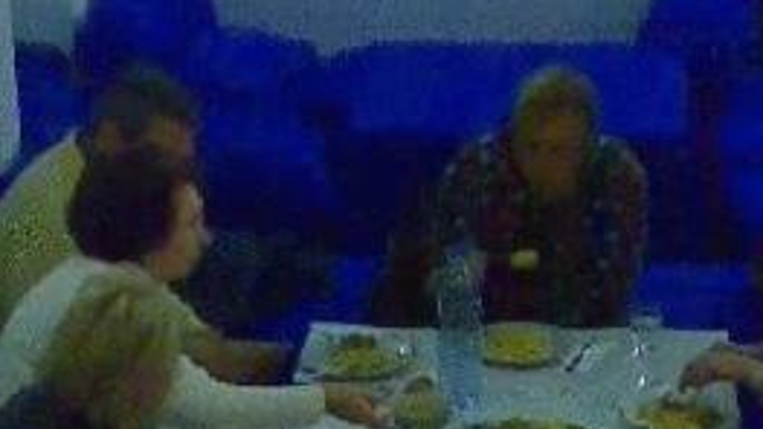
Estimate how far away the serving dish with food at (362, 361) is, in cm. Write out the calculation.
Edges: (302, 349), (411, 364)
Physical span: about 27.7 cm
Span in pixels = sqrt((411 - 302)^2 + (364 - 349)^2) = 110 px
Focal length: about 2660 px
Distance from the camera = focal length * physical span / span in pixels = 2660 * 27.7 / 110 = 669.8 cm
